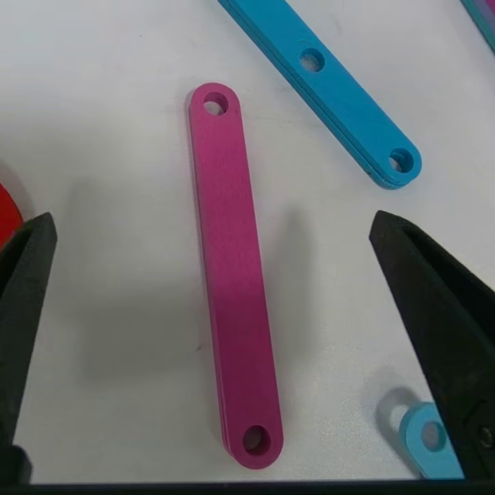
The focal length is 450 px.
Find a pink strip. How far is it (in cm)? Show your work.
Position in the image: (230, 243)
Edge pixels: (213, 83), (256, 468)
Size in the image = sqrt((256 - 213)**2 + (468 - 83)**2) = 387 px
Actual size ~ 12.9 cm
Depth = focal length * actual size / size in the image = 450 * 12.9 / 387 = 15.0 cm
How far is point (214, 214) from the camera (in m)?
0.151
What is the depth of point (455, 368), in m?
0.087
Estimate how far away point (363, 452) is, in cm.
14.8
